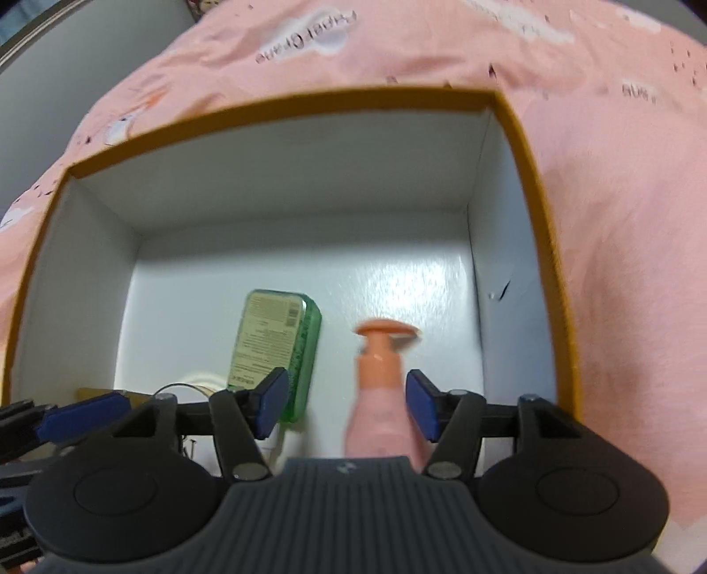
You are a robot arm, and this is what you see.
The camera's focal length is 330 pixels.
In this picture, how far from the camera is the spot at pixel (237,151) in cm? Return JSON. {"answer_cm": 18.2}
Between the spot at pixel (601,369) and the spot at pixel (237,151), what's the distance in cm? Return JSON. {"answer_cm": 22.9}
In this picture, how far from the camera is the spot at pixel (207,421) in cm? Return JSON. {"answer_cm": 8.5}
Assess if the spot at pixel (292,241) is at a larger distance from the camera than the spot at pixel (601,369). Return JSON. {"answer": true}
